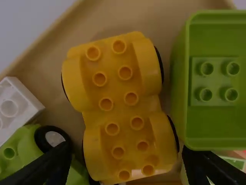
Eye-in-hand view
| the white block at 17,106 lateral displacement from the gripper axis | Left 7.8 cm. |
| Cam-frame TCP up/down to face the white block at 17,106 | Up. |
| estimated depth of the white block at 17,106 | 10.6 cm. |
